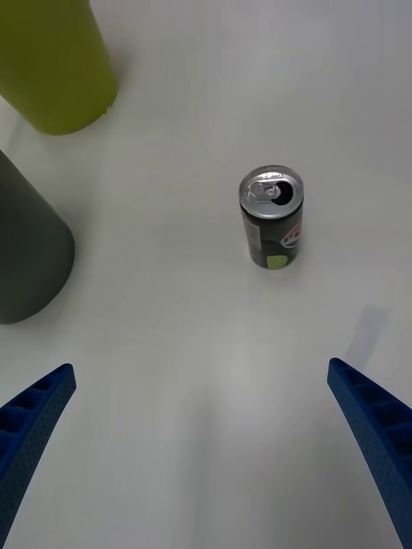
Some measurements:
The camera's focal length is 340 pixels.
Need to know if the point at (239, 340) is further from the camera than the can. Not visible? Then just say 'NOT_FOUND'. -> Yes.
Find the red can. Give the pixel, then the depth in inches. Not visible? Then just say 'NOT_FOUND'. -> NOT_FOUND
